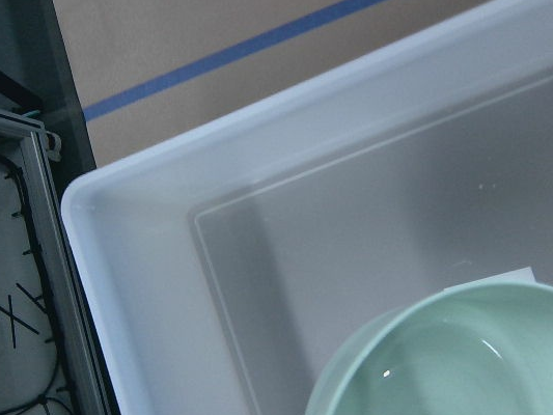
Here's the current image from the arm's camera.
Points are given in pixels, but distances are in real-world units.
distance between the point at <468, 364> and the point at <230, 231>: 14.7 cm
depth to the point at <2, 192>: 114.4 cm
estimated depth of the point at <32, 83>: 128.4 cm
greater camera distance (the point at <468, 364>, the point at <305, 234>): The point at <305, 234>
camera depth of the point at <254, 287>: 28.8 cm
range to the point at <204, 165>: 22.9 cm
